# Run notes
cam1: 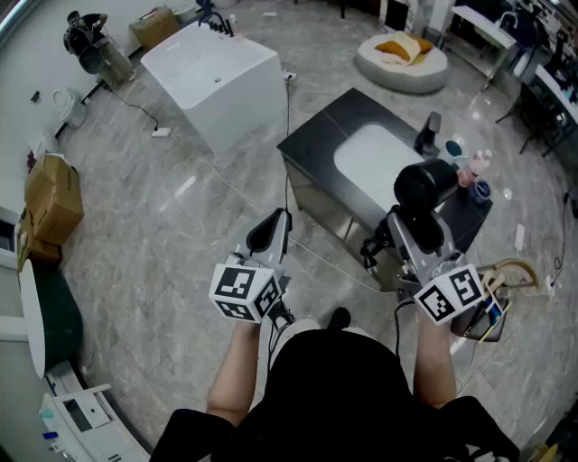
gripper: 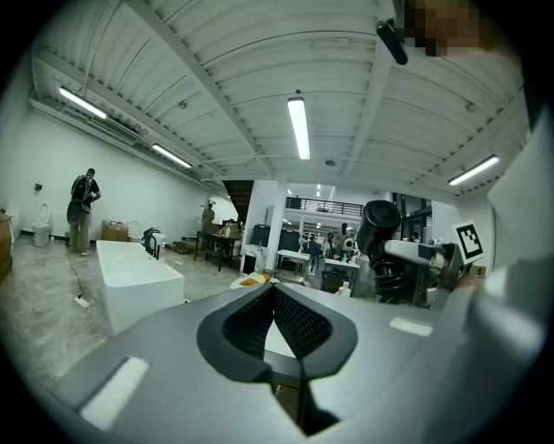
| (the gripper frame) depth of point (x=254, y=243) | 367 cm |
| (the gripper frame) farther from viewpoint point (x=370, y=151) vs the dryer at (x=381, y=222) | point (x=370, y=151) |
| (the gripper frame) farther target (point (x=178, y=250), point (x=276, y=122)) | point (x=178, y=250) |
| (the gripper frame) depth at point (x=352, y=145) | 206 cm |
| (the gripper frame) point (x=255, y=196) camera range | 394 cm |
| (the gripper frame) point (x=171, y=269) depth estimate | 122 cm |
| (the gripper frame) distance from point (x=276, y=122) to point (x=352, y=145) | 145 cm |
